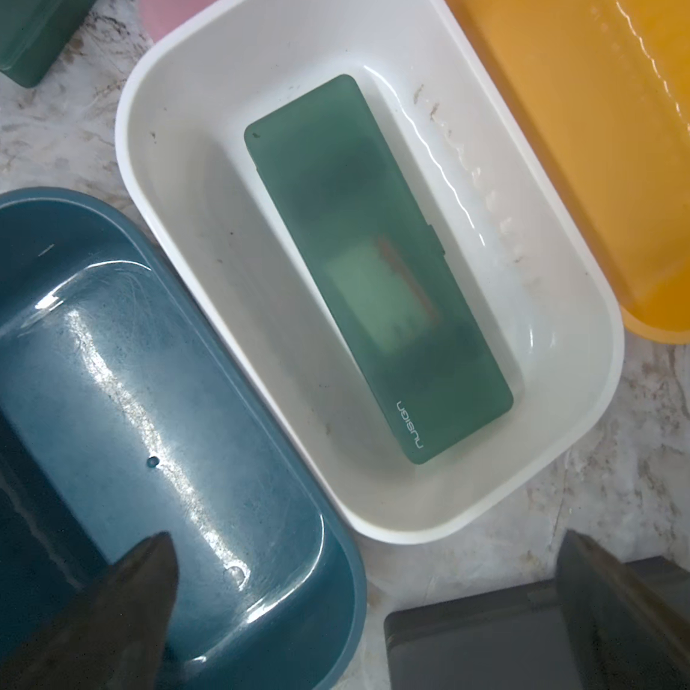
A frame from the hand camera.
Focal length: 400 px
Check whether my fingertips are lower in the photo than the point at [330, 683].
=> No.
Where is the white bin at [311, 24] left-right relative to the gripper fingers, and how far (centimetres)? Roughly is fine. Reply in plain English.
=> To line the gripper up with the white bin at [311, 24], it needs to move 3 cm to the left.
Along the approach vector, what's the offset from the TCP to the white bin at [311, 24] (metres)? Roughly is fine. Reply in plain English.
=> The forward offset of the white bin at [311, 24] from the gripper's fingertips along the approach axis is 0.19 m.
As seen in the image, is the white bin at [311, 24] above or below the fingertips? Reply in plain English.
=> The white bin at [311, 24] appears above the fingertips in the image.
